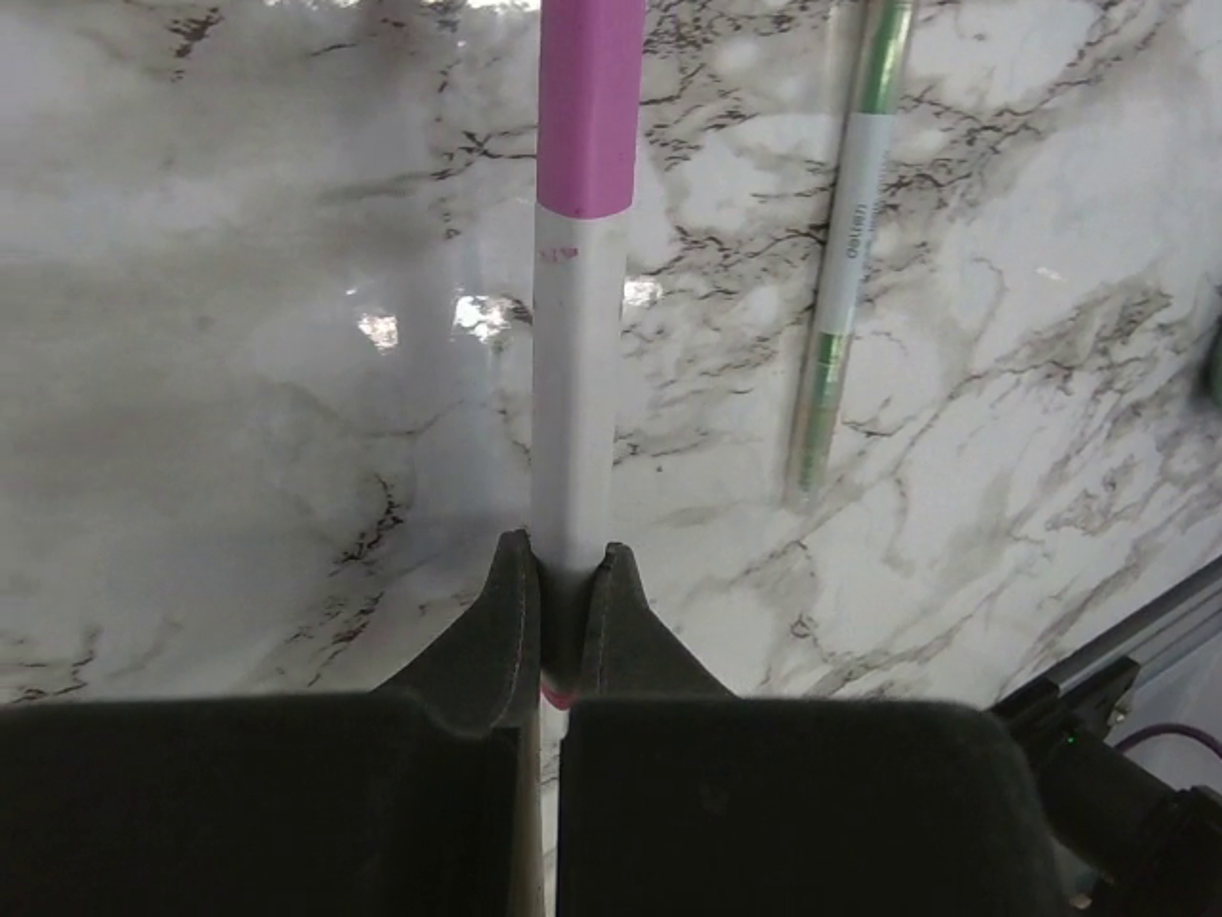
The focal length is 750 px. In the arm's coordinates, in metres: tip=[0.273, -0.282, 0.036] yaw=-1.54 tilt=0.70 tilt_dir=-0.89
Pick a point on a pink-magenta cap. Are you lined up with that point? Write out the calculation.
Pink-magenta cap: pixel (592, 37)
Spot straight below the gripper: (535, 518)
Error right in the image: about -0.013 m, after correcting for the viewing angle (in raw pixels, the point is right of the landing spot)
Error up in the image: about 0.089 m
Image right, in the arm's axes = (cos(yaw), sin(yaw)) = (cos(-1.54), sin(-1.54)) = (0.031, -1.000)
Image up, in the arm's axes = (-sin(yaw), cos(yaw)) = (1.000, 0.031)
Move = error right * image right + error up * image up = -0.013 * (0.031, -1.000) + 0.089 * (1.000, 0.031) = (0.089, 0.016) m
Target = tip + move = (0.273, -0.282) + (0.089, 0.016) = (0.362, -0.266) m
Length of the move = sqrt(0.089^2 + 0.016^2) = 0.090 m
Lined up (within 0.02 m)? 0.090 >= 0.02, so no
